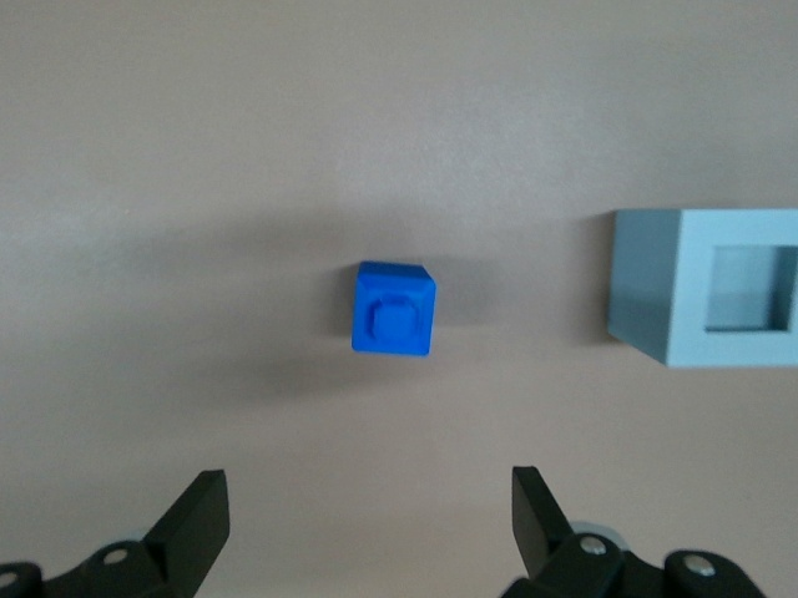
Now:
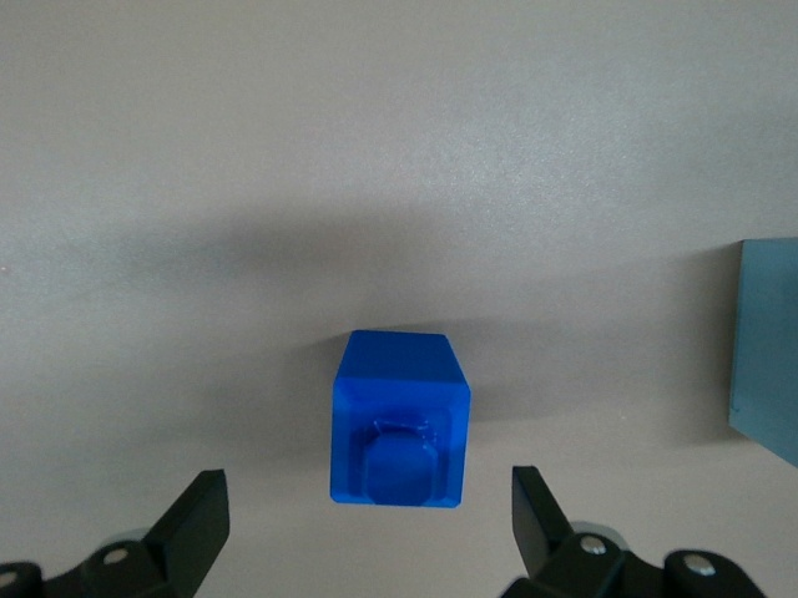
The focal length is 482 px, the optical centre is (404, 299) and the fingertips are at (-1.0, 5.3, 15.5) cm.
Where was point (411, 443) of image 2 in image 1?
[402, 308]
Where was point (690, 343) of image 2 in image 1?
[582, 276]
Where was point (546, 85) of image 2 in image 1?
[492, 104]
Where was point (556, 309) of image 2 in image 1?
[495, 251]
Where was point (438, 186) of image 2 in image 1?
[421, 167]
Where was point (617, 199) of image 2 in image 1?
[537, 180]
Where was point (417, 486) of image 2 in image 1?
[405, 334]
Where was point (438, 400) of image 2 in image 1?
[417, 287]
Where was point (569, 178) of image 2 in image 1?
[505, 165]
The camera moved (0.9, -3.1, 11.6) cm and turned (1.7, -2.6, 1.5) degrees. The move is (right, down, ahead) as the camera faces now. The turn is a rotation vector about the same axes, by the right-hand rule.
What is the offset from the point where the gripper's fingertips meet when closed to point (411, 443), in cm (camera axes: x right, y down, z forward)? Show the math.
Same point in image 1: (402, 308)
Lens distortion: small
Without the rotation = (402, 308) rotated by (-1.7, 2.6, -1.5) degrees = (424, 322)
Disparity in y = 322 - 443 = -121 px
Pixels from centre = 322 - 299 = 23 px
Depth = (focal length * move down - pixels from centre * move ahead) / disparity = (482 * (-3.1) - 23 * 11.6) / (-121) = (-1494.2 - 266.8) / (-121) = -1761 / (-121) = 14.6 cm
Right of the camera = (x - centre x) * depth / focal length = (411 - 404) * 14.6 / 482 = 0.2 cm
Down from the camera = (y - centre y) * depth / focal length = (443 - 299) * 14.6 / 482 = 4.4 cm
Offset = (right, down, depth) - fingertips = (0.2, 4.4, 14.6) - (-1.0, 5.3, 15.5) = (1.2, -0.9, -0.9) cm
Between the fingers? maybe
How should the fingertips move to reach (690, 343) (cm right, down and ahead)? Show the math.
Same point in image 1: (582, 276)
Lens distortion: small
Without the rotation = (582, 276) rotated by (-1.7, 2.6, -1.5) degrees = (607, 285)
Disparity in x = 607 - 690 = -83 px
Pixels from centre = 607 - 404 = 203 px
Depth = (focal length * move right - pixels from centre * move ahead) / disparity = (482 * 0.9 - 203 * 11.6) / (-83) = (433.8 - 2354.8) / (-83) = -1921 / (-83) = 23.1 cm
Right of the camera = (x - centre x) * depth / focal length = (690 - 404) * 23.1 / 482 = 13.7 cm
Down from the camera = (y - centre y) * depth / focal length = (343 - 299) * 23.1 / 482 = 2.1 cm
Offset = (right, down, depth) - fingertips = (13.7, 2.1, 23.1) - (-1.0, 5.3, 15.5) = (14.7, -3.2, 7.6) cm
Between the fingers? no
